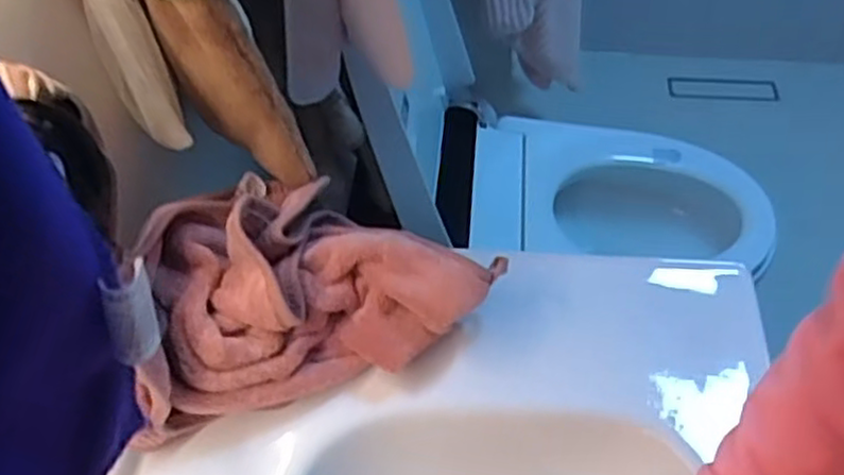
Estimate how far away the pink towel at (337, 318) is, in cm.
54.3
